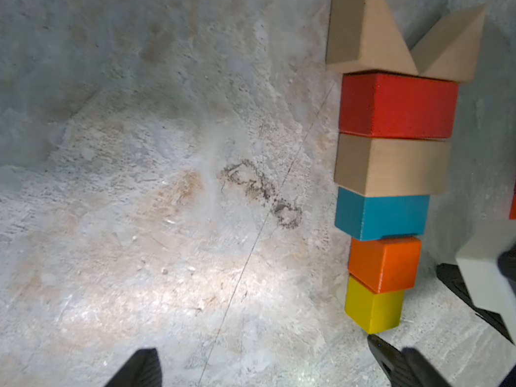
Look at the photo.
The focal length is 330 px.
How wide should I open the fingers to get around the orange cube located at (383, 261)? Roughly is fine. 41 mm
What depth would a depth sensor at the camera report for the orange cube located at (383, 261)? Roughly is fine. 189 mm
